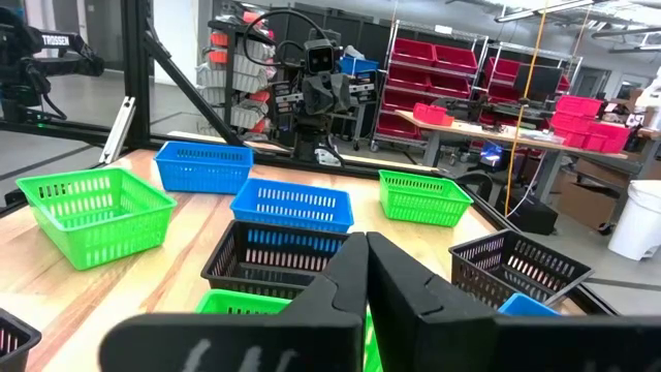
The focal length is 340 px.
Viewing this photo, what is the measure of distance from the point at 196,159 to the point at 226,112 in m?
1.68

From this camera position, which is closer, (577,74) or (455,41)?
(455,41)

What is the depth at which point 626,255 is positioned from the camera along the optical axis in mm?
2351

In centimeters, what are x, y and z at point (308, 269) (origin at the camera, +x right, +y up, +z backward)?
(-2.2, -9.3, -38.3)

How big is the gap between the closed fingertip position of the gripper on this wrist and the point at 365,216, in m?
0.45

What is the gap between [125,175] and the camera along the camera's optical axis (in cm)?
44.4

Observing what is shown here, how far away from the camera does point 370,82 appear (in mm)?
590

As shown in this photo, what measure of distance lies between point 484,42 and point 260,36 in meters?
2.83

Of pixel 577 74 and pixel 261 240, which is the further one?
pixel 577 74

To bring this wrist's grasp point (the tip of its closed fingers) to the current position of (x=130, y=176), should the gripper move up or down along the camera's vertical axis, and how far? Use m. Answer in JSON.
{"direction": "up", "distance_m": 0.034}

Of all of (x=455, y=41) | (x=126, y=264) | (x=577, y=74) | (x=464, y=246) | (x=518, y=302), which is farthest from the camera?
(x=577, y=74)

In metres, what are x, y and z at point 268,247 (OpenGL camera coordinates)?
(-0.067, -0.067, -0.377)

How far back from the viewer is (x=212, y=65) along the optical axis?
2.05m

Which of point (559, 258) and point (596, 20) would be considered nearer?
point (559, 258)

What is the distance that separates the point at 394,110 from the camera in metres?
4.02

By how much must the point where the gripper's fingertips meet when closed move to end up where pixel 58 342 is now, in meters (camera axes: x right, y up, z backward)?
(-0.217, -0.100, -0.146)

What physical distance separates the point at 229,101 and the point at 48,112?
1.55m

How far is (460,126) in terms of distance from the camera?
8.139 feet

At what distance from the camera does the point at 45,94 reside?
622mm

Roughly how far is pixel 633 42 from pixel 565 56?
829 mm

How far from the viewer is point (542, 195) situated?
2.76 metres

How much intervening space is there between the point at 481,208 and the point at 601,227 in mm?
2802

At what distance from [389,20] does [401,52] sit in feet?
1.39

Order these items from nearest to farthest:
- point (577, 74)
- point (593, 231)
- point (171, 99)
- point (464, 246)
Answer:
point (464, 246) → point (593, 231) → point (171, 99) → point (577, 74)

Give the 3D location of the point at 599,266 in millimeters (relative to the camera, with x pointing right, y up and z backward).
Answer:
(1789, -515, -2176)

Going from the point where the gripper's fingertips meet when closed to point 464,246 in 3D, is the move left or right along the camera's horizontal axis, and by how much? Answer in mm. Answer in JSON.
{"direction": "right", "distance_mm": 152}

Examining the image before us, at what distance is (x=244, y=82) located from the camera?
7.239ft
